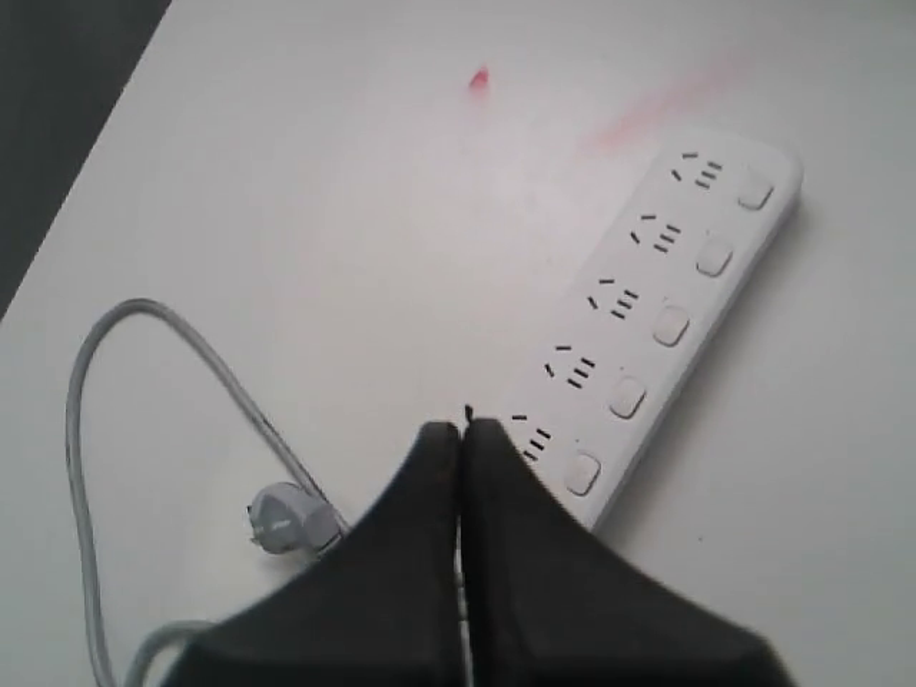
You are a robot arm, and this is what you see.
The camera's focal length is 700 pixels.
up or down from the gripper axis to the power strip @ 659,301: Down.
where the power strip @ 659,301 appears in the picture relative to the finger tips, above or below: Above.
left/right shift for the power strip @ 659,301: Right by 10 centimetres.
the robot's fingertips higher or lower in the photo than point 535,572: Higher.
